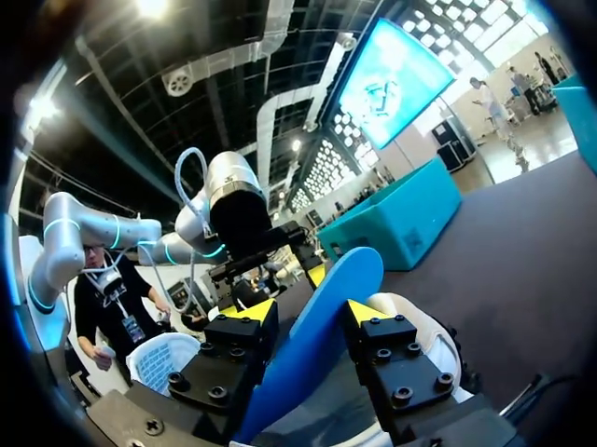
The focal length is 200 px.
- Estimate the camera's range to point (327, 115). Report lengths in m.
- 6.04 m.
- How far from the camera would you say point (175, 101) is (m)?
- Around 3.03 m.
- distance camera point (203, 125)
Report lengths in m.
- That's 4.19 m.
- Looking at this photo, what's the depth of point (291, 232) (m)?
- 0.24 m.
- How big is the depth gap between point (353, 176) and point (379, 74) (m)?
- That's about 5.47 m.
- How much is the distance from point (327, 115) to point (203, 125) (m)?
- roughly 4.12 m
- what's the real distance point (291, 232) to point (209, 81)
Report lengths in m.
- I get 4.98 m.
- I'm wondering how far point (175, 101) is from point (353, 176). Report lengths in m.
- It's about 5.88 m.
